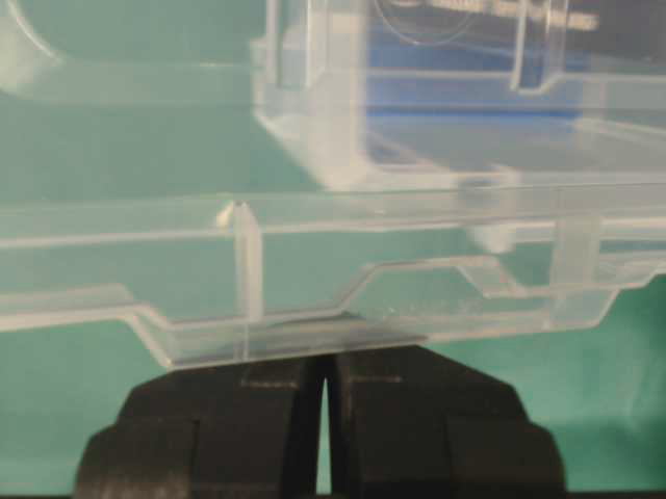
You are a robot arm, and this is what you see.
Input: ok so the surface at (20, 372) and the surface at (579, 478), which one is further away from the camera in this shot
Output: The surface at (579, 478) is more distant.
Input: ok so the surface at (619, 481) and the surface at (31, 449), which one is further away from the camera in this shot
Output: The surface at (619, 481) is more distant.
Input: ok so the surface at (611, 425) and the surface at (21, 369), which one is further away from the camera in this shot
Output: The surface at (611, 425) is more distant.
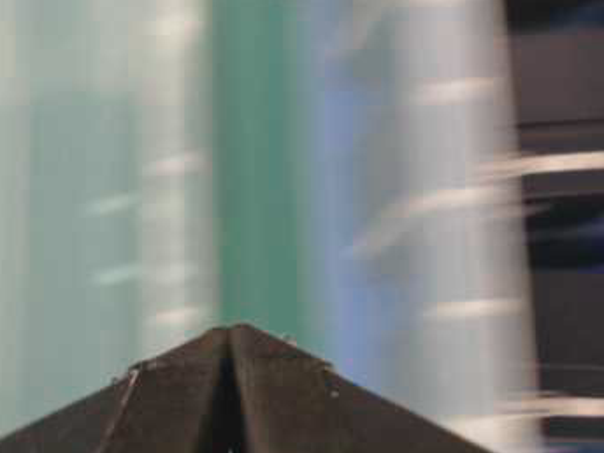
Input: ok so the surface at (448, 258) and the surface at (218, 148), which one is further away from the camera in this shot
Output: The surface at (218, 148) is more distant.
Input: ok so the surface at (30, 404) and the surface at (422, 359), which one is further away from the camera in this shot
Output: The surface at (30, 404) is more distant.
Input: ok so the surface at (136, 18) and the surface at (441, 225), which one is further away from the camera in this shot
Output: The surface at (136, 18) is more distant.
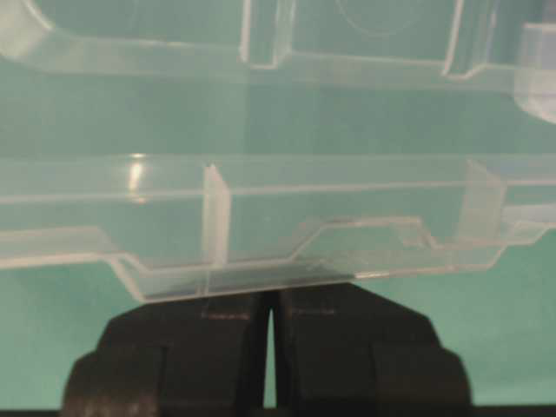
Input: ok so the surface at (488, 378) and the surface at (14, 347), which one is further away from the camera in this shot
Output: The surface at (488, 378) is more distant.
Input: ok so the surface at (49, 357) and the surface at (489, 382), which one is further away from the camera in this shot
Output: The surface at (489, 382) is more distant.
